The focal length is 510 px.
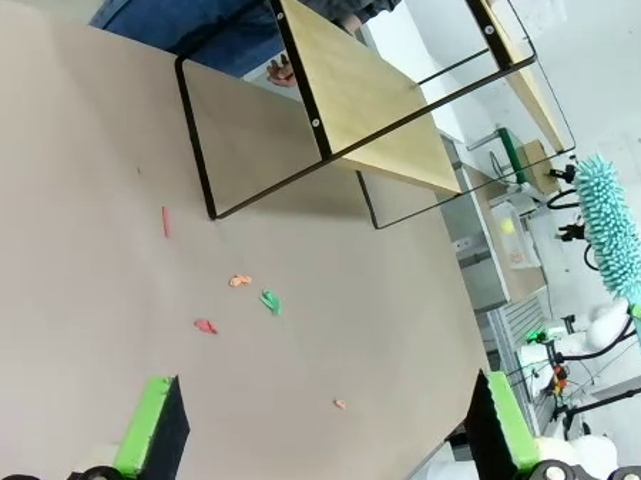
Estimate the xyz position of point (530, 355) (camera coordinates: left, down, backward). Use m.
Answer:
(-0.931, 0.503, -2.105)

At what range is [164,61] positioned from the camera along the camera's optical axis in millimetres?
616

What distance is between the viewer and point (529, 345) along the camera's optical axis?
218.4 cm

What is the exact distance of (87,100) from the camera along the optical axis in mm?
484

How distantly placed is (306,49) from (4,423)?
455 mm

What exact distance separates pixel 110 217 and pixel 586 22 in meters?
3.662

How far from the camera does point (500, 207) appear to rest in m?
2.587

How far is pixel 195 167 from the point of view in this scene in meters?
0.591

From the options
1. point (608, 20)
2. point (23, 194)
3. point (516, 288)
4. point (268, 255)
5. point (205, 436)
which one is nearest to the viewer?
point (23, 194)

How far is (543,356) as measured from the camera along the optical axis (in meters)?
2.130

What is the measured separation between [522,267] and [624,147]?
64.61 inches

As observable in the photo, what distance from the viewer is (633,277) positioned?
0.819 m

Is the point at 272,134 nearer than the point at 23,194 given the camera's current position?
No

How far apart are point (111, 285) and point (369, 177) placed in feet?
2.229

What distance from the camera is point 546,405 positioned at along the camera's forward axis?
216.8 cm

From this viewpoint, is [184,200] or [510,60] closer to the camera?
[510,60]

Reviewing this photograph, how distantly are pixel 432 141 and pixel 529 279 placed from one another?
6.505 ft

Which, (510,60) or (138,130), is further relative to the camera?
(138,130)

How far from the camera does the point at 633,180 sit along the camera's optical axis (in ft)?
10.546

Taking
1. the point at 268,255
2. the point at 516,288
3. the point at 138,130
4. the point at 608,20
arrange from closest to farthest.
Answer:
1. the point at 138,130
2. the point at 268,255
3. the point at 516,288
4. the point at 608,20

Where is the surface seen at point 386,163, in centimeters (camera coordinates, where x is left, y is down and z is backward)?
(-7.7, -9.0, -59.1)

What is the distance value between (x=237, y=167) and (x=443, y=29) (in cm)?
247.1

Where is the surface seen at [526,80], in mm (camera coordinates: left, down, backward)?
(-206, -160, -471)
